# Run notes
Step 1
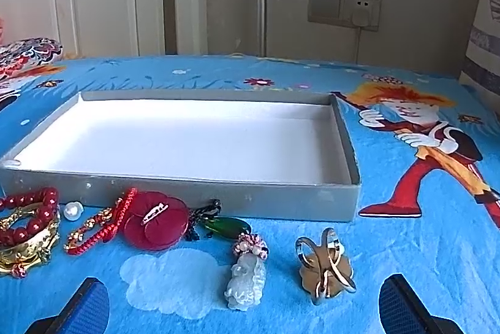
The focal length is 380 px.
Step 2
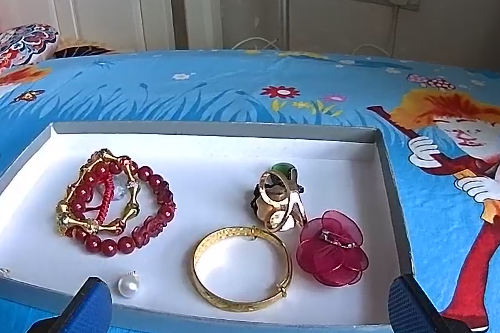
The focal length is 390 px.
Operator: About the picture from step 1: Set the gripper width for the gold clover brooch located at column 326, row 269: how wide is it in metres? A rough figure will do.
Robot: My estimate is 0.03 m.
